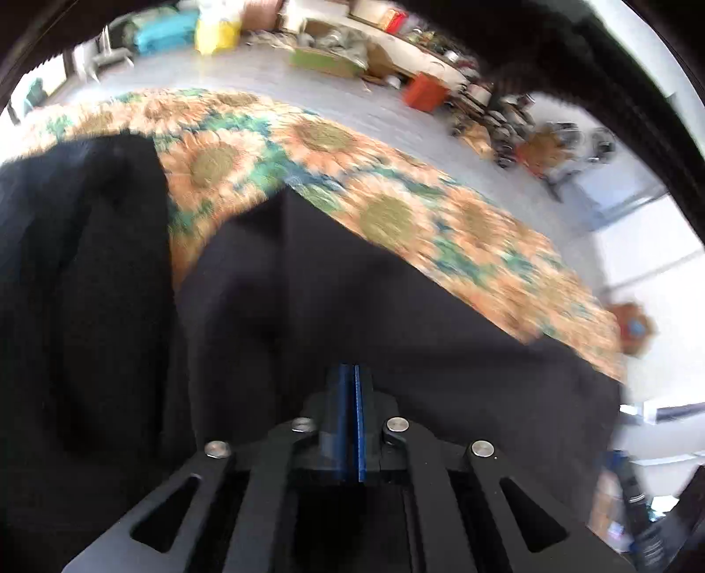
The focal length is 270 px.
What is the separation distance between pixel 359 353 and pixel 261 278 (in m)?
0.065

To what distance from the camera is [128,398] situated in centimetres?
8.4

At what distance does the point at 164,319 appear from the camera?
119 mm

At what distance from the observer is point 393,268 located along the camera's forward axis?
0.160 m

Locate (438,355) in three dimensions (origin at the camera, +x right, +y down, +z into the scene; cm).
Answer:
(5.0, 3.2, 14.8)

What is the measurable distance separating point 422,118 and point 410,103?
0.505 ft

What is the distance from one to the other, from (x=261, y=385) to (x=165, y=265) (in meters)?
0.091

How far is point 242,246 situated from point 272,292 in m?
0.034

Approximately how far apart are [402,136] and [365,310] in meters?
1.582

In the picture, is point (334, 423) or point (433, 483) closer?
point (433, 483)

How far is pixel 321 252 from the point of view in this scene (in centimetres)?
15.4

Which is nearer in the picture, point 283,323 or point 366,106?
point 283,323

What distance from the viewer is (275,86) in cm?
114.8

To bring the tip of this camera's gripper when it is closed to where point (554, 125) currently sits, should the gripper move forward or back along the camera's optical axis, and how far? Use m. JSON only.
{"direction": "forward", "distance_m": 1.479}

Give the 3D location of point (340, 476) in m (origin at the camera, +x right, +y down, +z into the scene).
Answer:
(-0.003, 0.046, 0.060)

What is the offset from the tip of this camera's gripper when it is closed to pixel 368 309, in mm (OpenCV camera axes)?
(9, -29, 18)

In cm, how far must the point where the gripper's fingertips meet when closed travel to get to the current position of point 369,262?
6.4

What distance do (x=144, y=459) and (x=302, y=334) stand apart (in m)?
0.102

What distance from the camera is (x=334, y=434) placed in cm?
7.1

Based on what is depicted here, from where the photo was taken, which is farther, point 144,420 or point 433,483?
point 144,420

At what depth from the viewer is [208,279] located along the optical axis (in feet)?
0.425

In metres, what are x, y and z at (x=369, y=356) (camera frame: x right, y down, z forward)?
(0.009, 0.030, 0.140)

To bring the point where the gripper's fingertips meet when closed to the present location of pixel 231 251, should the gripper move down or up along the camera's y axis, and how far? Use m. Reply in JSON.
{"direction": "up", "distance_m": 0.061}

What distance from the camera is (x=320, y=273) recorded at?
0.488 ft

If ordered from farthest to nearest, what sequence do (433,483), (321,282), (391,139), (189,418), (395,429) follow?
(391,139) → (321,282) → (189,418) → (395,429) → (433,483)

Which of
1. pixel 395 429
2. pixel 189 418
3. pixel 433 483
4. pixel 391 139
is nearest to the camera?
pixel 433 483

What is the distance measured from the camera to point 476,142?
1.627m
